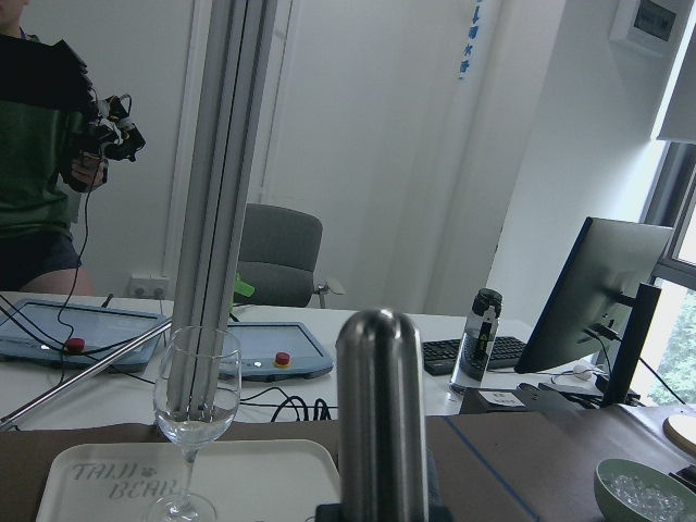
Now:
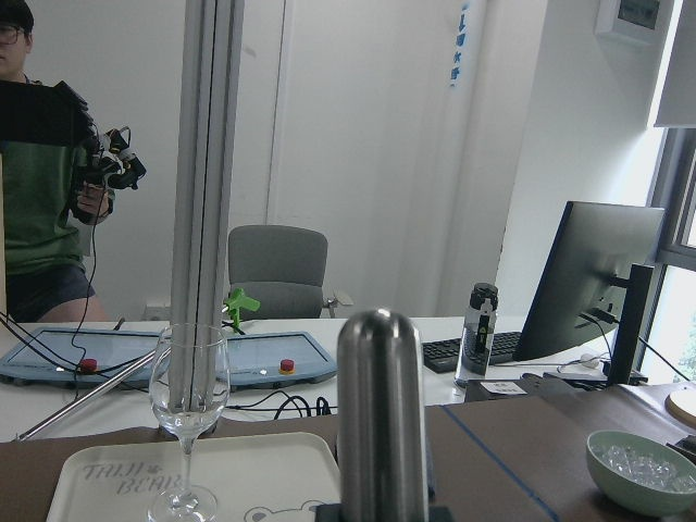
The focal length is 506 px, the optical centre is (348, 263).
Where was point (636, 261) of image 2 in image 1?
[643, 280]
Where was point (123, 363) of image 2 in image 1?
[112, 345]
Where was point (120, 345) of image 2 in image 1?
[109, 324]
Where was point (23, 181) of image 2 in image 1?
[14, 141]
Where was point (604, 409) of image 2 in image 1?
[604, 430]
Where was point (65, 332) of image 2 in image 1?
[51, 305]
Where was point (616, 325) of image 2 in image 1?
[617, 342]
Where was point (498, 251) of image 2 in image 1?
[493, 250]
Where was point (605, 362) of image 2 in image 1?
[598, 376]
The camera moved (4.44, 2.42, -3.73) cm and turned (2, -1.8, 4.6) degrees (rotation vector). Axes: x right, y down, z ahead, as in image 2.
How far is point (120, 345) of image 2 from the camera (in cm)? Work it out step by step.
In image 1: (109, 324)
Lens distortion: small
Without the rotation = (109, 324) rotated by (-2, 1.8, -4.6) degrees = (133, 359)
Shift in y = 359 - 345 = 14 px
Pixels from centre = 359 - 263 = 96 px
Depth = (focal length * move down - pixels from centre * move ahead) / shift = (506 * 2.42 - 96 * (-3.73)) / 14 = (1224.52 - (-358.08)) / 14 = 1582.6 / 14 = 113.0 cm
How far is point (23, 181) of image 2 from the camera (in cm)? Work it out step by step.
In image 1: (14, 141)
Lens distortion: small
Without the rotation = (14, 141) rotated by (-2, 1.8, -4.6) degrees = (31, 187)
Shift in x = 31 - 23 = 8 px, too small to triangulate
Depth by eye: about 147.3 cm
